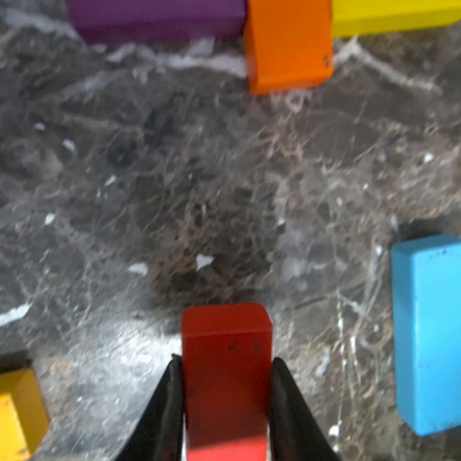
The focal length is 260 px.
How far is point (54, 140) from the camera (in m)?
0.102
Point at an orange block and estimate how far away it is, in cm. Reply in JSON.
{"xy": [289, 26], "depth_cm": 9.0}
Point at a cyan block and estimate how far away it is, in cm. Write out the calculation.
Pixel: (433, 263)
Edges: (433, 236), (433, 433)
Size in pixels = 433 − 236 = 197 px
Actual size ≈ 8.9 cm
Distance from the camera = focal length × actual size ÷ size in pixels = 260 × 8.9 ÷ 197 = 11.7 cm
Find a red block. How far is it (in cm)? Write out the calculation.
Pixel: (225, 333)
Edges: (184, 382), (269, 382)
Size in pixels = 269 − 184 = 85 px
Actual size ≈ 2.8 cm
Distance from the camera = focal length × actual size ÷ size in pixels = 260 × 2.8 ÷ 85 = 8.6 cm
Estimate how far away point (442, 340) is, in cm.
11.6
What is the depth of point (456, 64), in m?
0.112
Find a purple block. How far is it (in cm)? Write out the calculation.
Pixel: (108, 21)
Edges: (71, 21), (244, 21)
Size in pixels = 244 − 71 = 173 px
Actual size ≈ 5.9 cm
Distance from the camera = focal length × actual size ÷ size in pixels = 260 × 5.9 ÷ 173 = 8.9 cm
